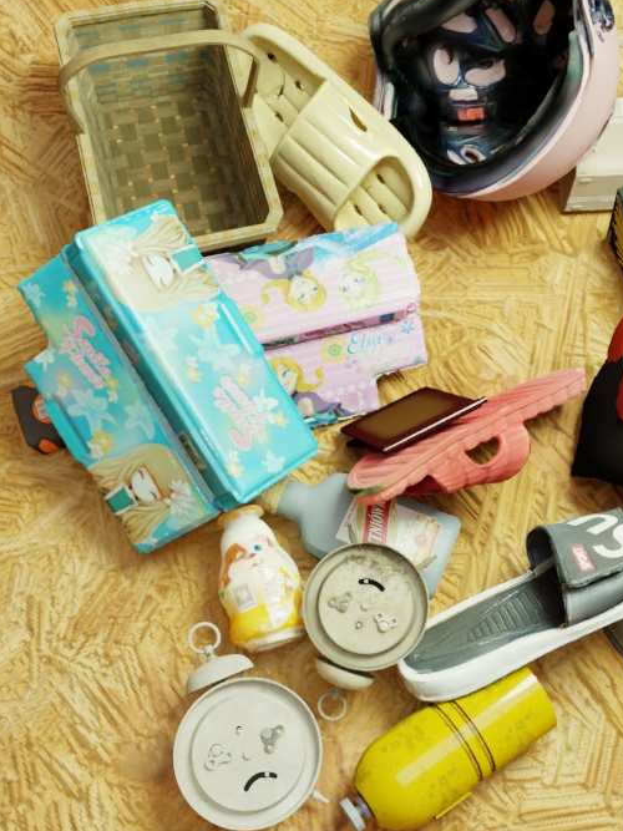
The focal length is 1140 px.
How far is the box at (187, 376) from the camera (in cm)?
84.8
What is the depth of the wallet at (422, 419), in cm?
91.7
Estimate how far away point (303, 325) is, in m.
0.902
